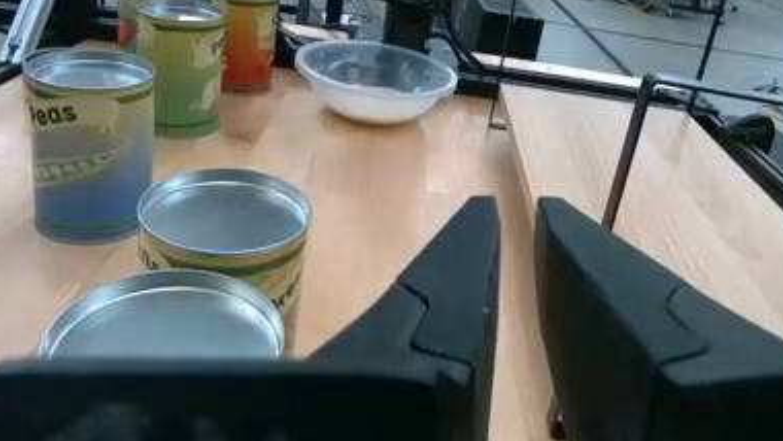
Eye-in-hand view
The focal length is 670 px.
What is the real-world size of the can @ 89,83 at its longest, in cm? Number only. 11.2
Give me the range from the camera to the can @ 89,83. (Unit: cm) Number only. 36.4
